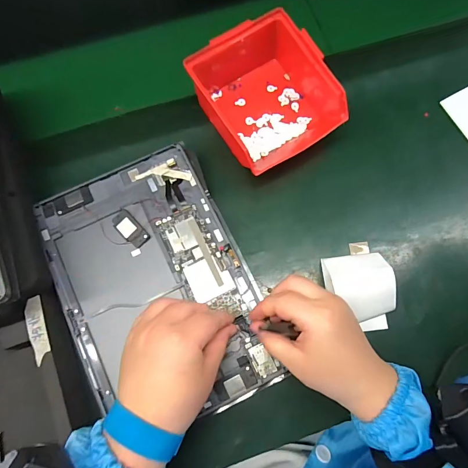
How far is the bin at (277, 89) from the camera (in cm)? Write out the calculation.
Edge pixels: (231, 28), (305, 150)
Physical span ≈ 15.4 cm
Span in pixels = √((305 − 231)² + (150 − 28)²) = 143 px
Focal length ≈ 340 px
Depth = focal length × physical span / span in pixels = 340 × 15.4 / 143 = 36.6 cm
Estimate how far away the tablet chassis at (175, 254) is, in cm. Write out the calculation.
Edge pixels: (113, 170), (218, 412)
Physical span ≈ 25.7 cm
Span in pixels = √((218 − 113)² + (412 − 170)²) = 264 px
Depth = focal length × physical span / span in pixels = 340 × 25.7 / 264 = 33.1 cm
